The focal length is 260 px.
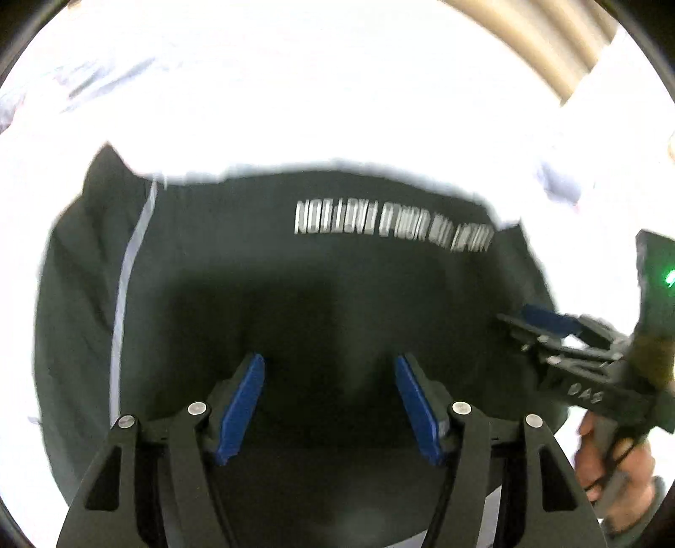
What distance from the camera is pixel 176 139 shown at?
24.5 centimetres

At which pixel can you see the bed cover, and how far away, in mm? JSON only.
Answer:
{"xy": [295, 106], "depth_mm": 350}

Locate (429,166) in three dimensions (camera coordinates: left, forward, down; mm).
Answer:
(-162, 386, -202)

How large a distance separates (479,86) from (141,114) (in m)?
0.775

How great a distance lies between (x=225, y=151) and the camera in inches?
10.40

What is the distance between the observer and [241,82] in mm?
320

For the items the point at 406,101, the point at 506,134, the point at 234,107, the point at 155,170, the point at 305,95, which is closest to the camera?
the point at 155,170

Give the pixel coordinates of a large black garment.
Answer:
(295,304)

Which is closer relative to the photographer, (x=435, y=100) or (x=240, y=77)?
(x=240, y=77)

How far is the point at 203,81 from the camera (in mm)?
301

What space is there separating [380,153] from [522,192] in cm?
40.8

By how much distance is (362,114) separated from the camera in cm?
39.7

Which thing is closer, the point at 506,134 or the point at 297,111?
the point at 297,111

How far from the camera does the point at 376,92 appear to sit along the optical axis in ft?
1.326

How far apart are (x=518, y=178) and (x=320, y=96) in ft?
1.693

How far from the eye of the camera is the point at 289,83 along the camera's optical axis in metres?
0.347

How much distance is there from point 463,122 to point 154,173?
648mm

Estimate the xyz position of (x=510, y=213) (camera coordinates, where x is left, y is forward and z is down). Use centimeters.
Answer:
(-35.2, 41.6, -14.5)

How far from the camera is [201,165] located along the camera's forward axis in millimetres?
245
